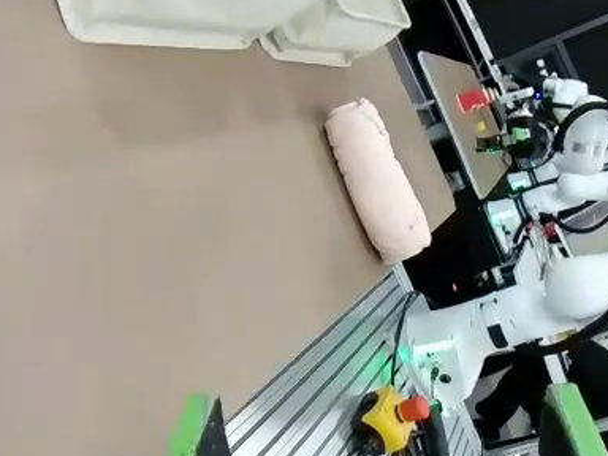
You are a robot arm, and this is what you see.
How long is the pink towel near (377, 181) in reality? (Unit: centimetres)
21.0
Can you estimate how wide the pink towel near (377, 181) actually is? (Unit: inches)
3.1
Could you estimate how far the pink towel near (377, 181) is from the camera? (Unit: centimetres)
71.6
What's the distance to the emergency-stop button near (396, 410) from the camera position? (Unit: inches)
32.7
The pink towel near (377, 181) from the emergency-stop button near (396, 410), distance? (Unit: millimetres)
347
